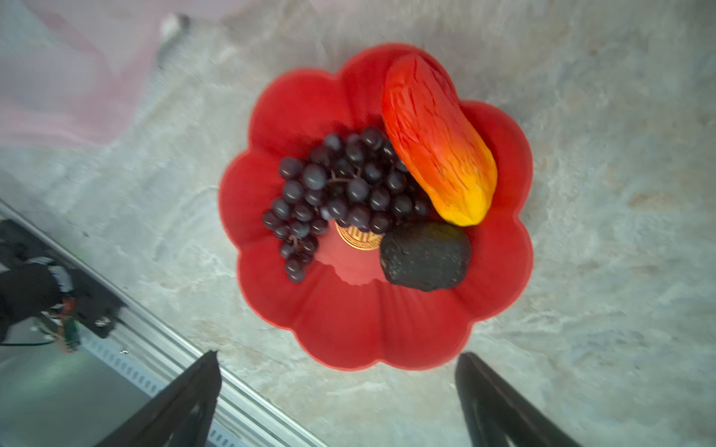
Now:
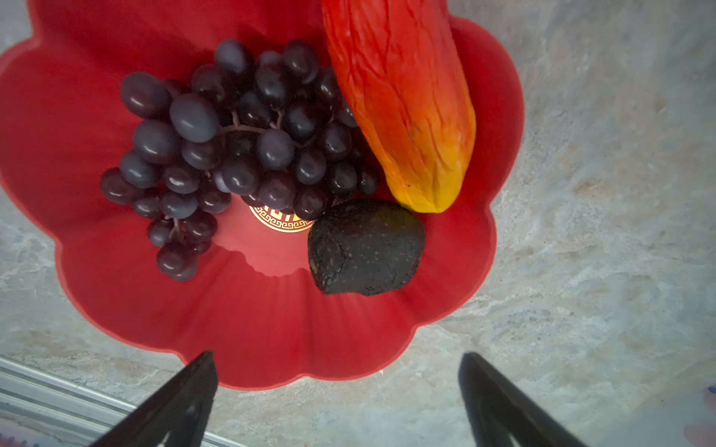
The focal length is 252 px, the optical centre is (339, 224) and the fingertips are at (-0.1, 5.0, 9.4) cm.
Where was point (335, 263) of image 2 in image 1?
[397, 258]
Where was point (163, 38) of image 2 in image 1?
[297, 138]
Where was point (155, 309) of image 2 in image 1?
[280, 300]
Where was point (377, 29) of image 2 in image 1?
[411, 119]
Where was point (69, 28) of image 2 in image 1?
[259, 141]
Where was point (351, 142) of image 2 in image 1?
[405, 181]
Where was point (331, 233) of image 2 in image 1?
[394, 240]
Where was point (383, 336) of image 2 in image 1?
[444, 332]
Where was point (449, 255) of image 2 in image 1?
[494, 261]
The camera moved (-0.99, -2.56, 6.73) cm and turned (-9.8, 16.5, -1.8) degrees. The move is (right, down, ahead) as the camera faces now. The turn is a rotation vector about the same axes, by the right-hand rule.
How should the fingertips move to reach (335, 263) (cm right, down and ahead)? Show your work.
Match in image 1: (397, 258)
Lens distortion: small
Without the rotation = (397, 258) rotated by (9.8, -16.5, 1.8) degrees = (323, 215)
Disparity in y = 215 - 263 = -48 px
Pixels from centre = 215 - 224 = -9 px
Depth = (focal length × move down - pixels from centre × move ahead) / disparity = (252 × (-2.56) - (-9) × 6.73) / (-48) = (-645.12 - (-60.57)) / (-48) = -584.55 / (-48) = 12.2 cm
Right of the camera = (x - centre x) × depth / focal length = (335 - 339) × 12.2 / 252 = -0.2 cm
Down from the camera = (y - centre y) × depth / focal length = (263 - 224) × 12.2 / 252 = 1.9 cm
From the fingertips = (right, down, depth) - fingertips = (-0.2, 1.9, 12.2) - (-0.1, 5.0, 9.4) = (-0.1, -3.1, 2.8) cm
Between the fingers? no
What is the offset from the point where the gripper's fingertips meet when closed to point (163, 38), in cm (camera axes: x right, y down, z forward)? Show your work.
Match in image 1: (297, 138)
Lens distortion: small
Without the rotation = (297, 138) rotated by (9.8, -16.5, 1.8) degrees = (213, 71)
Disparity in x = 213 - 163 = 50 px
Pixels from centre = 213 - 339 = -126 px
Depth = (focal length × move right - pixels from centre × move ahead) / disparity = (252 × (-0.99) - (-126) × 6.73) / 50 = (-249.48 - (-847.98)) / 50 = 598.5 / 50 = 12.0 cm
Right of the camera ≈ -8.3 cm
Down from the camera ≈ -8.3 cm
From the fingertips = (right, down, depth) - fingertips = (-8.3, -8.3, 12.0) - (-0.1, 5.0, 9.4) = (-8.2, -13.3, 2.6) cm
Between the fingers? no
